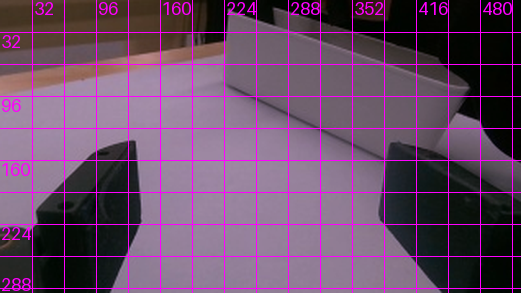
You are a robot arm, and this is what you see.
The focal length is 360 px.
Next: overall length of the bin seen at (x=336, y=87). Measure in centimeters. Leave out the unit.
26.0
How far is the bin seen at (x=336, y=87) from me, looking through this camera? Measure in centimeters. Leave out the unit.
37.3
